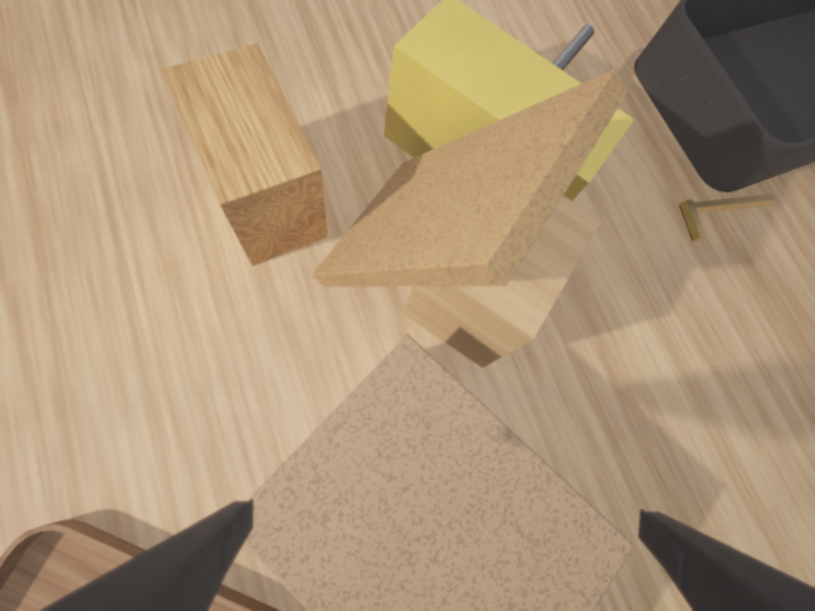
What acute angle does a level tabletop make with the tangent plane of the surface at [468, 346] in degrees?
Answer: 90
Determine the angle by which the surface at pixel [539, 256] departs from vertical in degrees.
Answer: 90
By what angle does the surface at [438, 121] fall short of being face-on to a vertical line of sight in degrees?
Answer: 90
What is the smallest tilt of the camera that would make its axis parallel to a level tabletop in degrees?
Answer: 71
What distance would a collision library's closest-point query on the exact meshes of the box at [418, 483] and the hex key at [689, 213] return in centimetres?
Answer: 16.6
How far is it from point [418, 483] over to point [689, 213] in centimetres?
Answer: 22.0
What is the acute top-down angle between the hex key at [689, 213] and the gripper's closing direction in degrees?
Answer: 11
